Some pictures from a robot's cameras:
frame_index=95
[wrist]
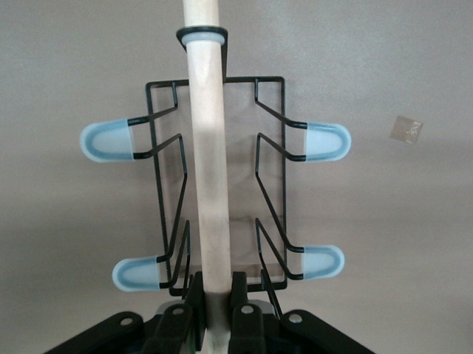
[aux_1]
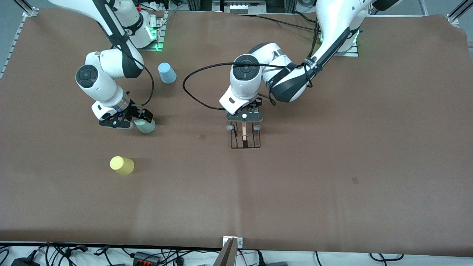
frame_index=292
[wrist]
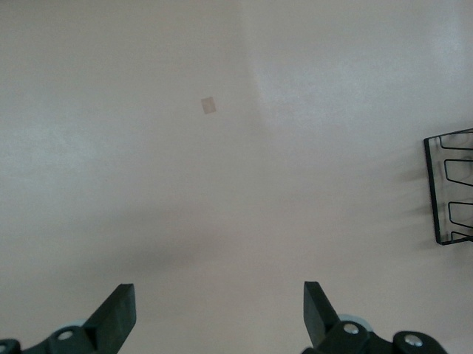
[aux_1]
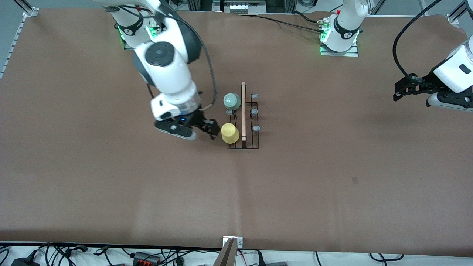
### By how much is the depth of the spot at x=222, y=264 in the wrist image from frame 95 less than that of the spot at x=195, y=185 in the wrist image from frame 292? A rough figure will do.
0.45 m

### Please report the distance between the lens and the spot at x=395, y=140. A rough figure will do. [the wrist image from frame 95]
0.30 m

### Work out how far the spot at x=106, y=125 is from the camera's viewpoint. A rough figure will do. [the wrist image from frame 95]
0.14 m

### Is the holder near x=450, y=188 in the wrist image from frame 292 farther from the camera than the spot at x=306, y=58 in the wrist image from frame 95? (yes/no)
Yes

